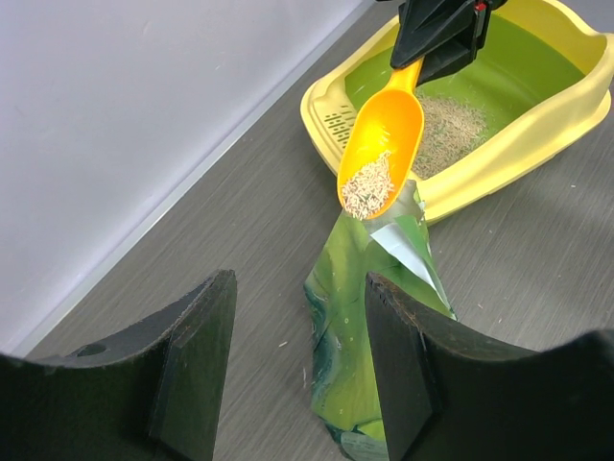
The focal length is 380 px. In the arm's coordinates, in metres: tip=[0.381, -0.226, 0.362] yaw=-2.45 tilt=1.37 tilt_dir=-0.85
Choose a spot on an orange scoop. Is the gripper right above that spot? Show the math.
Orange scoop: pixel (389, 124)
Where the gripper would land: (352, 382)
Gap right in the image ≈ 0.058 m
Gap up in the image ≈ 0.186 m
Image right, in the arm's axes = (cos(yaw), sin(yaw)) = (cos(-2.45), sin(-2.45)) = (-0.770, -0.638)
Image up, in the arm's axes = (-sin(yaw), cos(yaw)) = (0.638, -0.770)
Move = gap right × image right + gap up × image up = 0.058 × (-0.770, -0.638) + 0.186 × (0.638, -0.770) = (0.074, -0.180) m
New position = tip + move = (0.381, -0.226) + (0.074, -0.180) = (0.455, -0.406) m
Distance to move = √(0.074² + (-0.180)²) = 0.195 m
Lined up (within 0.02 m)? 0.195 ≥ 0.02, so no
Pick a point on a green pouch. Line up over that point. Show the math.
Green pouch: pixel (340, 292)
Where the gripper would land: (352, 382)
Gap right in the image ≈ 0.004 m
Gap up in the image ≈ 0.046 m
Image right, in the arm's axes = (cos(yaw), sin(yaw)) = (cos(-2.45), sin(-2.45)) = (-0.770, -0.638)
Image up, in the arm's axes = (-sin(yaw), cos(yaw)) = (0.638, -0.770)
Move = gap right × image right + gap up × image up = 0.004 × (-0.770, -0.638) + 0.046 × (0.638, -0.770) = (0.026, -0.038) m
New position = tip + move = (0.381, -0.226) + (0.026, -0.038) = (0.407, -0.264) m
Distance to move = √(0.026² + (-0.038)²) = 0.046 m
Lined up to begin with (within 0.02 m)? 0.046 ≥ 0.02, so no
